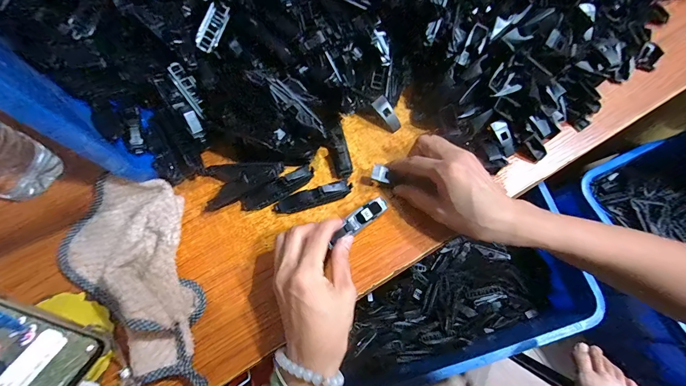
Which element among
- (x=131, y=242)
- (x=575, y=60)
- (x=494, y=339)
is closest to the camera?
(x=131, y=242)

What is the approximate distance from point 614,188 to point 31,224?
1.00 metres

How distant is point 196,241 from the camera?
0.33 metres

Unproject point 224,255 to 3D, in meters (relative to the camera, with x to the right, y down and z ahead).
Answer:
(-0.120, 0.063, 0.328)

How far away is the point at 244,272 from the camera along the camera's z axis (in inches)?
12.80

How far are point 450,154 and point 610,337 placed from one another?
2.396 feet

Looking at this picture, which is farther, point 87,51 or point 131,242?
point 87,51

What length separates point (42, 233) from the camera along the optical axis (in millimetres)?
355

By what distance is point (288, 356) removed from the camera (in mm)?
265

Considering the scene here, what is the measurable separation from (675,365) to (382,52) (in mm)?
812

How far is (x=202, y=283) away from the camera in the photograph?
0.32 meters

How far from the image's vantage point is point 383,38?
36.1 centimetres

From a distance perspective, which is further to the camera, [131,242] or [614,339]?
[614,339]

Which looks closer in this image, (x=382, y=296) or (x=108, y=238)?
(x=108, y=238)

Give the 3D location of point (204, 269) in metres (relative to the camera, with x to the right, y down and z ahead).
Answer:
(-0.137, 0.076, 0.323)

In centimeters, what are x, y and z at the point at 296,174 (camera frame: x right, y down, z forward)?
(-4.9, -1.9, 34.5)

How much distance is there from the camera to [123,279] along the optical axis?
28.1 centimetres

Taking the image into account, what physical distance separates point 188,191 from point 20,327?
166mm

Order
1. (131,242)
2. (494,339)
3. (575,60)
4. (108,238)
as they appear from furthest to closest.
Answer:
(494,339), (575,60), (108,238), (131,242)

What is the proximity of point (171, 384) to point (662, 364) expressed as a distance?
88.2 centimetres

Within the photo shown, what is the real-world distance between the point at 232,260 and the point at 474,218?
0.23 meters

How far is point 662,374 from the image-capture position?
65.9 cm

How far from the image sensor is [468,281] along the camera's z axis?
2.346 ft
